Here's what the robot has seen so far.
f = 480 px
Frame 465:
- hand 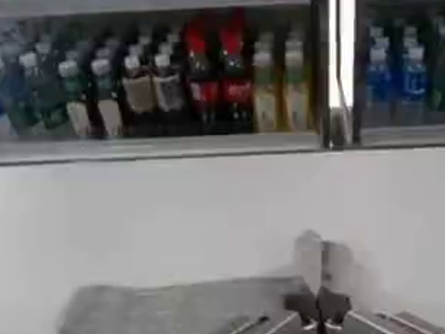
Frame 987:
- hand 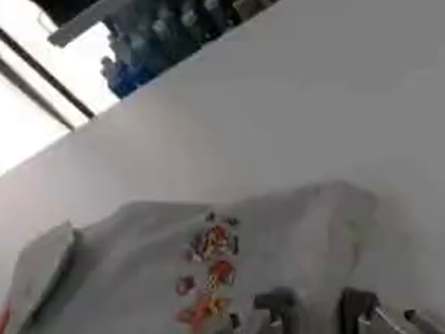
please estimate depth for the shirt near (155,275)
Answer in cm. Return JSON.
{"value_cm": 29.0}
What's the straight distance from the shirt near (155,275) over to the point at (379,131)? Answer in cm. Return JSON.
{"value_cm": 15.9}
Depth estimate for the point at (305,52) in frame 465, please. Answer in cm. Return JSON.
{"value_cm": 105.5}
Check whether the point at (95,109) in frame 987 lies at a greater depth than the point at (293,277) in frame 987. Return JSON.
{"value": true}
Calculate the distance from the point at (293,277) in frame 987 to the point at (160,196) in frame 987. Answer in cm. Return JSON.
{"value_cm": 18.2}
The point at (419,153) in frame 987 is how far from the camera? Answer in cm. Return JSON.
{"value_cm": 25.3}
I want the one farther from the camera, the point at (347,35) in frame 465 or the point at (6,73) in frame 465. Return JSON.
{"value": "point at (6,73) in frame 465"}
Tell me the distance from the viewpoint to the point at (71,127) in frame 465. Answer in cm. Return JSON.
{"value_cm": 121.5}
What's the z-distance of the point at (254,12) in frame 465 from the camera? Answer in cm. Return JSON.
{"value_cm": 110.6}
